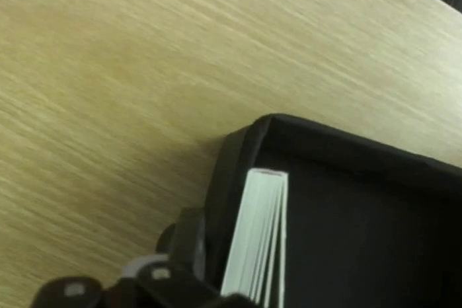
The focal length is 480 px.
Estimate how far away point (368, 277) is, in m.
0.278
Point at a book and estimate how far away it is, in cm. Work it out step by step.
Position in the image: (259, 227)
Edges: (231, 241), (286, 244)
Size in the image = √((286 - 231)² + (244 - 241)²) = 55 px
Actual size ≈ 1.9 cm
Depth = focal length × actual size / size in the image = 480 × 1.9 / 55 = 16.6 cm
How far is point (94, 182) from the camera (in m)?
0.246
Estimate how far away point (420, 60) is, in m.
0.303
